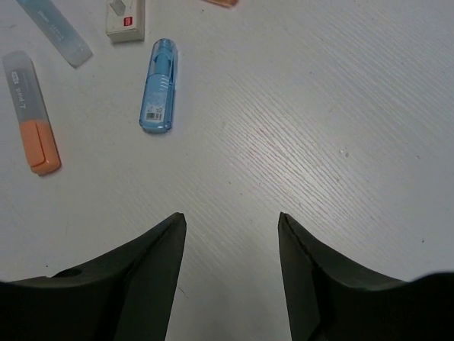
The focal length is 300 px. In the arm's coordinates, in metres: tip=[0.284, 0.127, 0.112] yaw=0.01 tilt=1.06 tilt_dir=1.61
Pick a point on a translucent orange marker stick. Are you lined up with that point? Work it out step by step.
Translucent orange marker stick: pixel (36, 133)
Spot straight below the gripper: (243, 228)
Gap right in the image ≈ -0.179 m
Gap up in the image ≈ 0.080 m
Image right, in the arm's axes = (cos(yaw), sin(yaw)) = (cos(0.01), sin(0.01)) = (1.000, 0.010)
Image up, in the arm's axes = (-sin(yaw), cos(yaw)) = (-0.010, 1.000)
Move = gap right × image right + gap up × image up = -0.179 × (1.000, 0.010) + 0.080 × (-0.010, 1.000) = (-0.180, 0.078) m
New position = tip + move = (0.284, 0.127) + (-0.180, 0.078) = (0.104, 0.205) m
Length of the move = √((-0.180)² + 0.078²) = 0.196 m
Lined up (within 0.02 m)? 0.196 ≥ 0.02, so no
